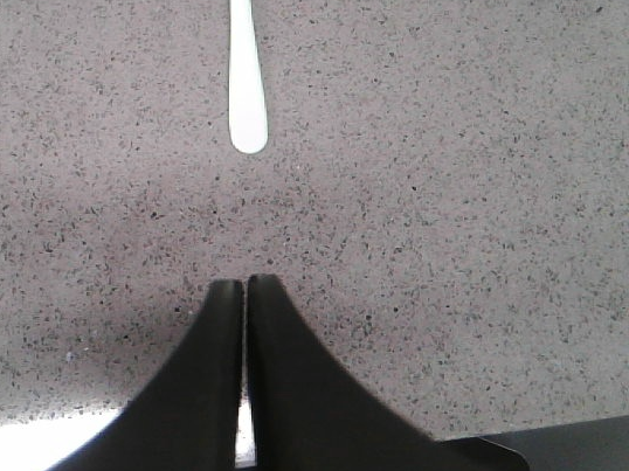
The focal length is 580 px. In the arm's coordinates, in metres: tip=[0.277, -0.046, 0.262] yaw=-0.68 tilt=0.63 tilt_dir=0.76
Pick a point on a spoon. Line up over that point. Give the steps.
Spoon: pixel (244, 44)
Spot straight below the gripper: (201, 314)
Offset right in the picture ~ 0.022 m
Offset up in the picture ~ 0.152 m
Picture right, in the arm's axes = (cos(yaw), sin(yaw)) = (cos(-0.68), sin(-0.68)) = (0.778, -0.629)
Picture up, in the arm's axes = (-sin(yaw), cos(yaw)) = (0.629, 0.778)
Move = offset right * picture right + offset up * picture up = 0.022 * (0.778, -0.629) + 0.152 * (0.629, 0.778) = (0.113, 0.104) m
Goal = tip + move = (0.277, -0.046) + (0.113, 0.104) = (0.390, 0.058) m
Distance to move = sqrt(0.113**2 + 0.104**2) = 0.154 m
Lined up before moving (within 0.02 m)? 0.154 >= 0.02, so no
